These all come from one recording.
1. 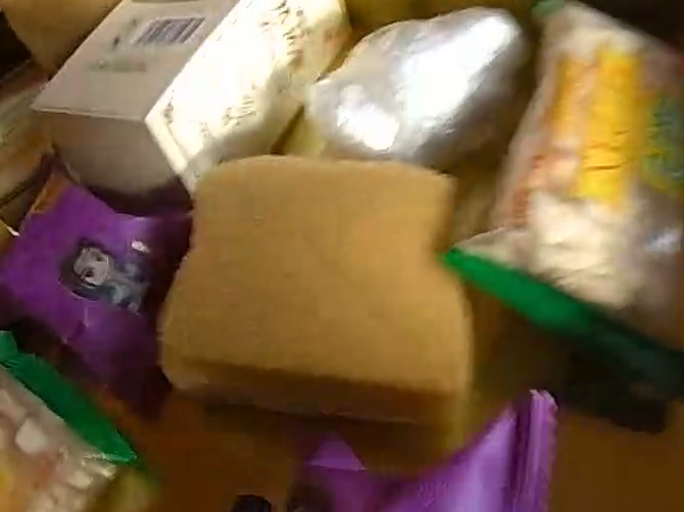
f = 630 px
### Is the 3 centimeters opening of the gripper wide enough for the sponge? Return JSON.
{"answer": false}

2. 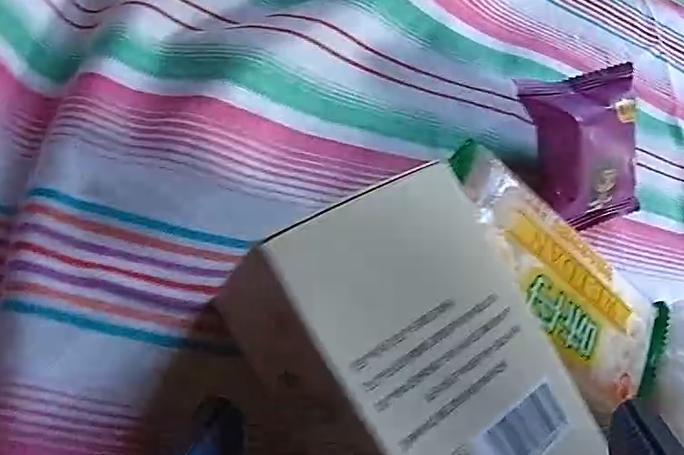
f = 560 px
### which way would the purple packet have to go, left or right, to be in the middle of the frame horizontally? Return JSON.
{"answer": "left"}

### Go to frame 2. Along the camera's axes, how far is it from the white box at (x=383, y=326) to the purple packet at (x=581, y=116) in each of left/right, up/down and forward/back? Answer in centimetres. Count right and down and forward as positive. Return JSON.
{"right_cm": 6, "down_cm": -6, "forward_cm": 8}

